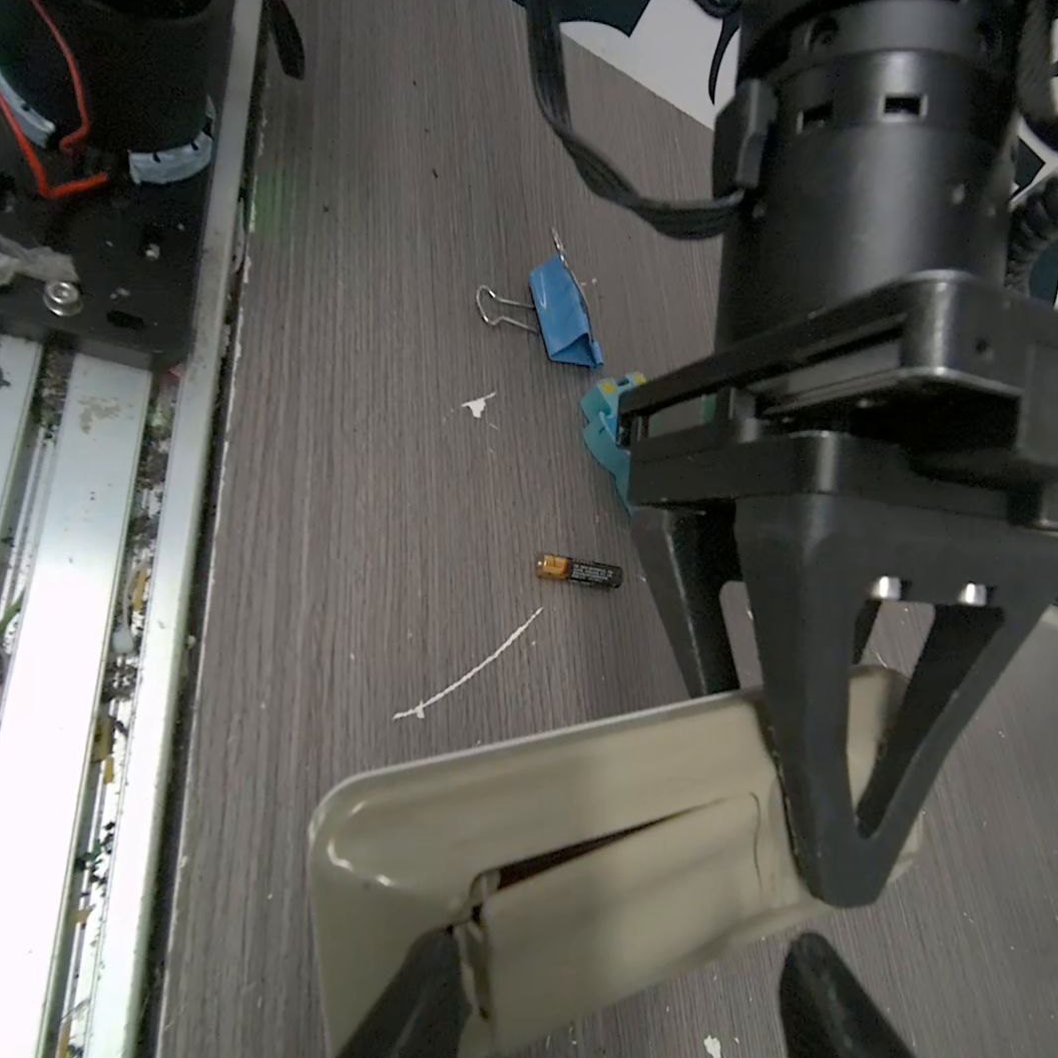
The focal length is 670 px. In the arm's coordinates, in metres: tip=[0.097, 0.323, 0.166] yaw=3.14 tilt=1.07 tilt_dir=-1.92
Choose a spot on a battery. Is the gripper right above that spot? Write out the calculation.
Battery: pixel (555, 568)
Going straight down, the gripper lands at: (559, 969)
Error right in the picture: about 0.058 m
Error up in the picture: about 0.150 m
Picture right, in the arm's axes = (cos(yaw), sin(yaw)) = (cos(3.14), sin(3.14)) = (-1.000, 0.002)
Picture up, in the arm's axes = (-sin(yaw), cos(yaw)) = (-0.002, -1.000)
Move = error right * picture right + error up * picture up = 0.058 * (-1.000, 0.002) + 0.150 * (-0.002, -1.000) = (-0.058, -0.150) m
Goal = tip + move = (0.097, 0.323) + (-0.058, -0.150) = (0.039, 0.173) m
Length of the move = sqrt((-0.058)^2 + (-0.150)^2) = 0.161 m
Lined up (within 0.02 m)? 0.161 >= 0.02, so no
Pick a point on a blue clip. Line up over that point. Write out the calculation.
Blue clip: pixel (555, 289)
Going straight down, the gripper lands at: (559, 969)
Error right in the picture: about 0.045 m
Error up in the picture: about 0.301 m
Picture right, in the arm's axes = (cos(yaw), sin(yaw)) = (cos(3.14), sin(3.14)) = (-1.000, 0.002)
Picture up, in the arm's axes = (-sin(yaw), cos(yaw)) = (-0.002, -1.000)
Move = error right * picture right + error up * picture up = 0.045 * (-1.000, 0.002) + 0.301 * (-0.002, -1.000) = (-0.046, -0.301) m
Goal = tip + move = (0.097, 0.323) + (-0.046, -0.301) = (0.051, 0.022) m
Length of the move = sqrt((-0.046)^2 + (-0.301)^2) = 0.304 m
Already lined up (within 0.02 m)? 0.304 >= 0.02, so no
